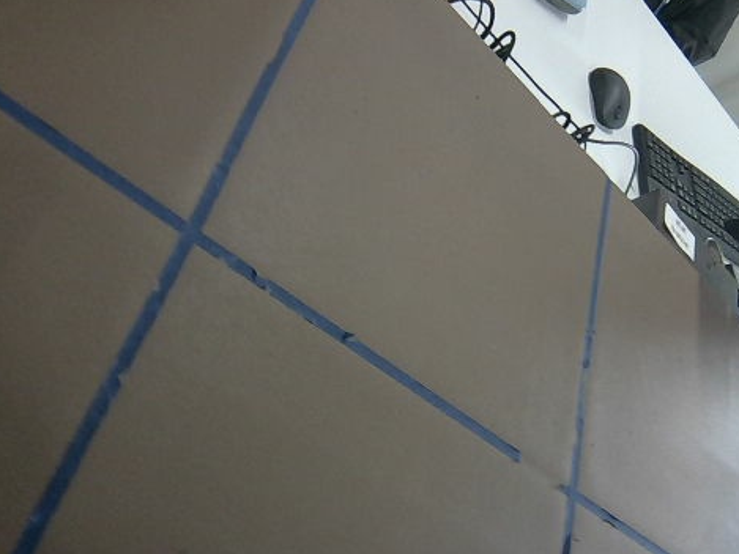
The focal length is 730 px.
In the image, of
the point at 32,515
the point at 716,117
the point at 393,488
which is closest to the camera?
the point at 32,515

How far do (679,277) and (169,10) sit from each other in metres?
0.626

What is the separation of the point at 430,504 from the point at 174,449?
0.187 metres

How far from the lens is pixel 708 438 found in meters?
0.755

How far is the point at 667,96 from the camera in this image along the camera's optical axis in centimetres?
130.3

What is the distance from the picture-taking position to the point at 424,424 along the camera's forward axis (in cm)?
52.9

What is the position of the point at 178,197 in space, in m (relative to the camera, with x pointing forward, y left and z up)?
(0.483, 0.122, 0.051)

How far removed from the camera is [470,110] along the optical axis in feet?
2.356

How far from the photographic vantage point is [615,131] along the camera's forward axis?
1118 mm

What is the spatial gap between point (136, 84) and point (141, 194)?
8.3 centimetres

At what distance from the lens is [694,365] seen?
79.3 cm

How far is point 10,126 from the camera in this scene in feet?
1.428

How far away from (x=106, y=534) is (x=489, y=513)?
27.5 cm

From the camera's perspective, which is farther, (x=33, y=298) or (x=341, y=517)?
(x=341, y=517)

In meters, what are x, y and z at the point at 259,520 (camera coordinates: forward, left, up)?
(0.427, 0.064, -0.142)

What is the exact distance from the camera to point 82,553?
367 mm

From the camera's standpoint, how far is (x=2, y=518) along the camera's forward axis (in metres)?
0.354

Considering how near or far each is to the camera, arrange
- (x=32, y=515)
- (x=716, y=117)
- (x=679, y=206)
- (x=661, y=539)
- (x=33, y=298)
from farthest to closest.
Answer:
(x=716, y=117)
(x=679, y=206)
(x=661, y=539)
(x=33, y=298)
(x=32, y=515)

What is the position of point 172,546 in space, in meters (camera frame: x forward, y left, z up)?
(0.393, 0.105, -0.144)

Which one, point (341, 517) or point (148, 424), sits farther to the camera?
point (341, 517)

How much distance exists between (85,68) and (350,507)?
32.5 cm

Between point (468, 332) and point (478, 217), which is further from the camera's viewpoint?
point (478, 217)

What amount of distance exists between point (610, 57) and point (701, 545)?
0.831 meters
